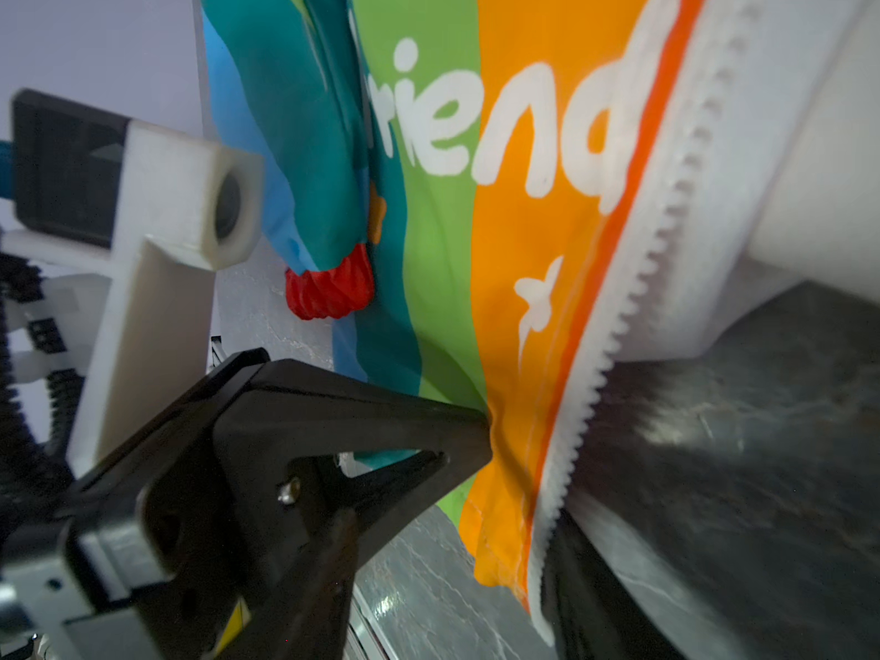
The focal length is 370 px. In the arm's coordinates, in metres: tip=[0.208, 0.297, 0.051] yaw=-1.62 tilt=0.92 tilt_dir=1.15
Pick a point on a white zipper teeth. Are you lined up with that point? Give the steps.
White zipper teeth: pixel (602, 351)
Where the gripper would land, going straight down: (507, 490)
Gap right in the picture ~ 0.030 m
Gap up in the picture ~ 0.047 m
Picture right, in the arm's axes = (cos(yaw), sin(yaw)) = (cos(-1.62), sin(-1.62)) = (-0.049, -0.999)
Picture up, in the arm's axes = (-sin(yaw), cos(yaw)) = (0.999, -0.049)
Move = gap right * picture right + gap up * picture up = 0.030 * (-0.049, -0.999) + 0.047 * (0.999, -0.049) = (0.045, -0.032) m
Target = tip + move = (0.208, 0.297) + (0.045, -0.032) = (0.253, 0.265) m
Distance to move = sqrt(0.045**2 + (-0.032)**2) = 0.055 m
Lined up (within 0.02 m)? 0.055 >= 0.02, so no
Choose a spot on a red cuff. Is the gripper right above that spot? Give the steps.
Red cuff: pixel (328, 289)
Where the gripper would land, going straight down: (507, 490)
Gap right in the picture ~ -0.063 m
Gap up in the picture ~ 0.052 m
Picture right, in the arm's axes = (cos(yaw), sin(yaw)) = (cos(-1.62), sin(-1.62)) = (-0.049, -0.999)
Picture up, in the arm's axes = (-sin(yaw), cos(yaw)) = (0.999, -0.049)
Move = gap right * picture right + gap up * picture up = -0.063 * (-0.049, -0.999) + 0.052 * (0.999, -0.049) = (0.055, 0.060) m
Target = tip + move = (0.208, 0.297) + (0.055, 0.060) = (0.263, 0.357) m
Distance to move = sqrt(0.055**2 + 0.060**2) = 0.081 m
Lined up (within 0.02 m)? 0.081 >= 0.02, so no
